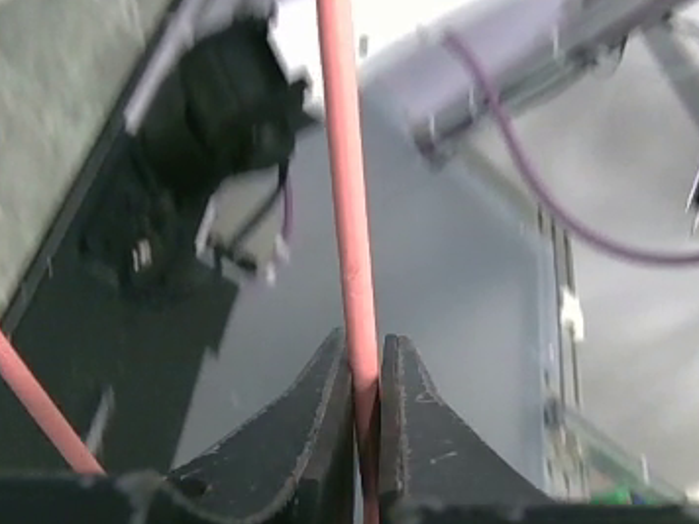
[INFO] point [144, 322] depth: 499 mm
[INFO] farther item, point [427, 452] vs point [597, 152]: point [597, 152]
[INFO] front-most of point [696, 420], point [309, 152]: point [309, 152]
